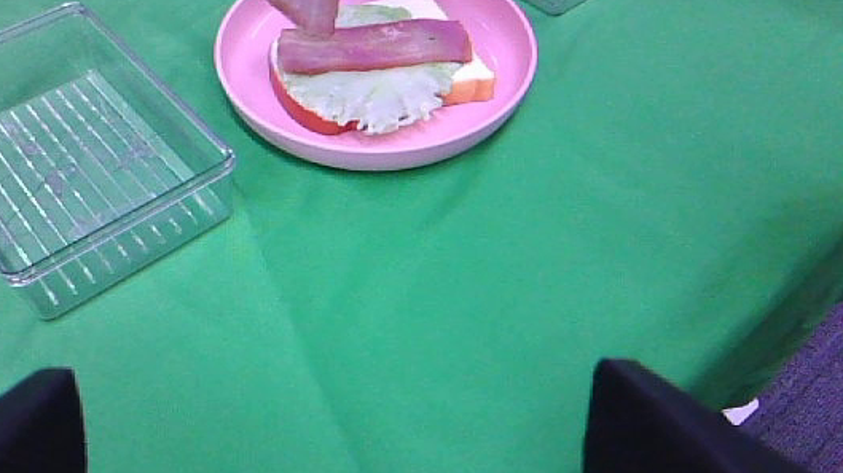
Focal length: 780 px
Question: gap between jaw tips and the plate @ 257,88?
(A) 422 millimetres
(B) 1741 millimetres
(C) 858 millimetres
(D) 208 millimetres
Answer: A

